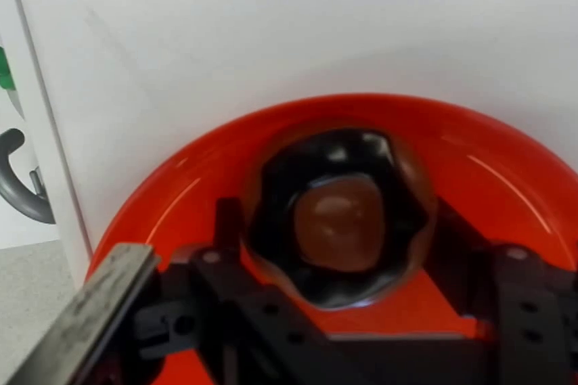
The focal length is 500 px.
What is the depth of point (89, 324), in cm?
9.7
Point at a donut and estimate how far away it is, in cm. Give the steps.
Pixel: (340, 220)
Edge pixels: (254, 165), (424, 259)
Size in pixels = sqrt((424 - 254)^2 + (259 - 165)^2) = 194 px
Real size ≈ 5.7 cm
Distance from the camera = focal length * real size / size in pixels = 500 * 5.7 / 194 = 14.7 cm
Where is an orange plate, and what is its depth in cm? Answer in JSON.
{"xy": [506, 176], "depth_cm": 15.8}
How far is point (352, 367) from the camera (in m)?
0.078
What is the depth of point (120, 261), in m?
0.118
